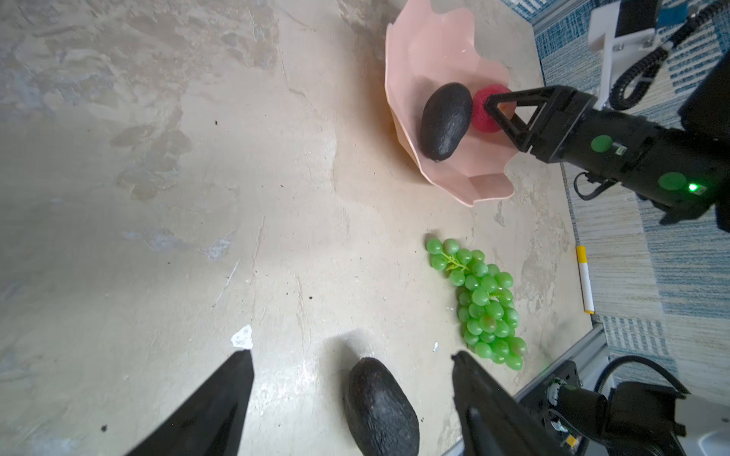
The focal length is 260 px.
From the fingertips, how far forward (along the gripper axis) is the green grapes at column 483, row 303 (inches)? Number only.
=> 6.6
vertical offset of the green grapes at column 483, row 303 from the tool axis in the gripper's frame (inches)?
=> down: 5.2
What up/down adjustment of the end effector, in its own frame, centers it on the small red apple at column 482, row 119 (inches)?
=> up: 2.0
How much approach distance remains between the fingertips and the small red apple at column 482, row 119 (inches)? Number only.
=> 11.4
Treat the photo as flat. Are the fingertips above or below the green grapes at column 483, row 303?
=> below
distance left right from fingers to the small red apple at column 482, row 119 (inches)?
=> right: 6.5
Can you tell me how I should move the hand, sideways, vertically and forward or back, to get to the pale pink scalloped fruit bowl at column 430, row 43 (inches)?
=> right: 4.1; up: 5.3; forward: 13.5
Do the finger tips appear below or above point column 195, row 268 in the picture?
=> below
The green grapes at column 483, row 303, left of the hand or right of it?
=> right
